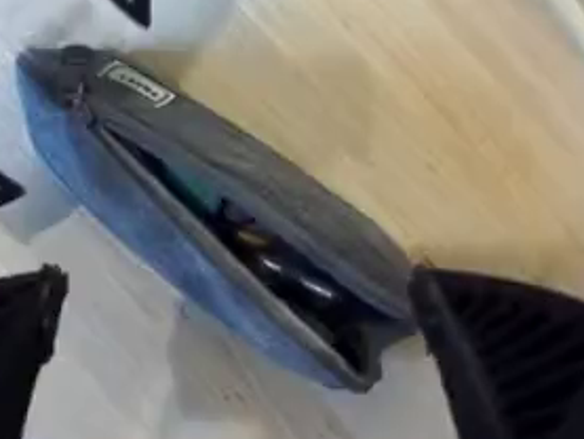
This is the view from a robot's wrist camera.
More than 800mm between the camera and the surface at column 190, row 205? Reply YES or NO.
NO
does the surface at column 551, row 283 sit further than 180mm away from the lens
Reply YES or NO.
YES
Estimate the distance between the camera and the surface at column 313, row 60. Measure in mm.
around 431mm
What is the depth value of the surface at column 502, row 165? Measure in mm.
around 423mm
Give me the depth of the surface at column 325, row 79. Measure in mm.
around 430mm
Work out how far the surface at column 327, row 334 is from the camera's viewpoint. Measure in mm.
around 378mm
